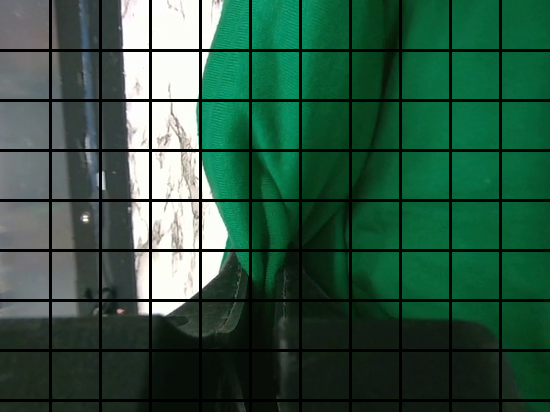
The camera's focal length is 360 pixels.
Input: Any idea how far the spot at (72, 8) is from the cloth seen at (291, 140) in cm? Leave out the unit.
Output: 32.5
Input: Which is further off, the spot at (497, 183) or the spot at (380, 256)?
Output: spot at (380, 256)
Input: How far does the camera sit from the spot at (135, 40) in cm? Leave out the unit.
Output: 25.4
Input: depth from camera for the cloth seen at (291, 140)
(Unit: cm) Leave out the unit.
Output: 10.0
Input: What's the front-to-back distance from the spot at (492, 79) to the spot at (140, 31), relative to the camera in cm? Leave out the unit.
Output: 14.5
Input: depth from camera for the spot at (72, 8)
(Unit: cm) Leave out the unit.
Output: 31.8
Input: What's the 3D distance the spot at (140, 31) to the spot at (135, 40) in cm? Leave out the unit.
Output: 0.9
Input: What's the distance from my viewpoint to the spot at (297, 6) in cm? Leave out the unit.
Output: 8.9
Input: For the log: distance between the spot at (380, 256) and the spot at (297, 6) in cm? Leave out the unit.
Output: 8.7
